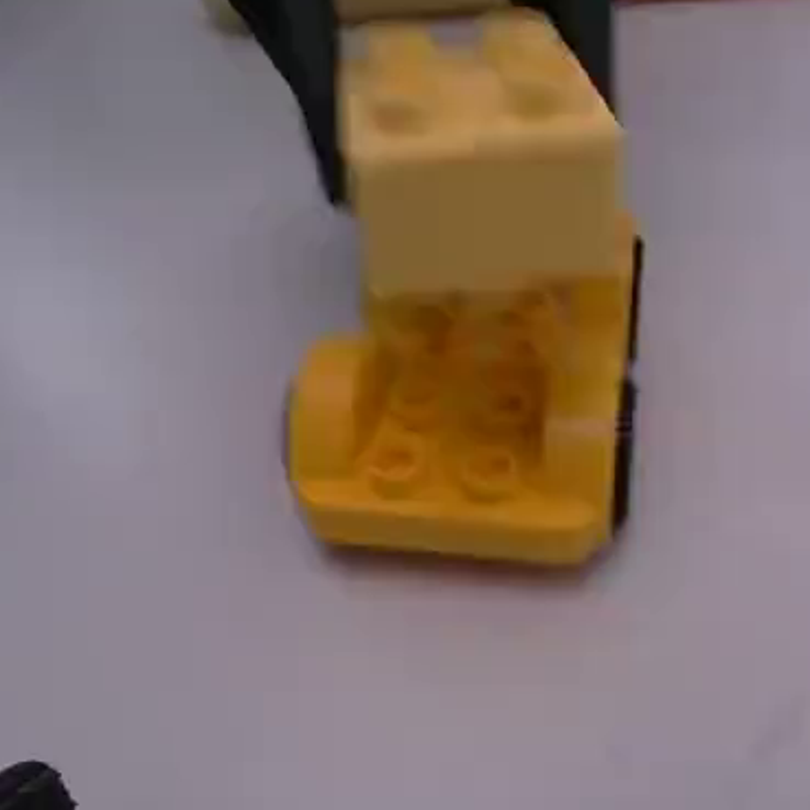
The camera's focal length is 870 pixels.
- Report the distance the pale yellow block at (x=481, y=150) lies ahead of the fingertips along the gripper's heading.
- 33 millimeters
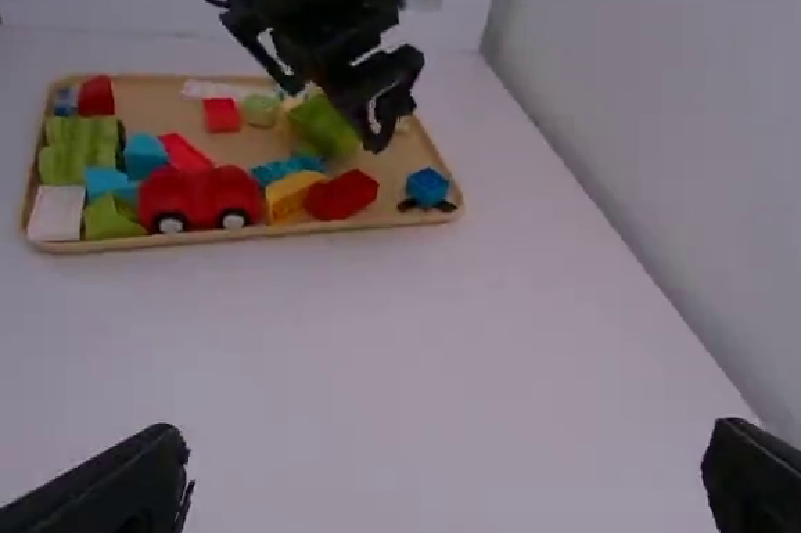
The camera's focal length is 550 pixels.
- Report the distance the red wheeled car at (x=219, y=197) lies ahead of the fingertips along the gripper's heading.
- 354 millimeters
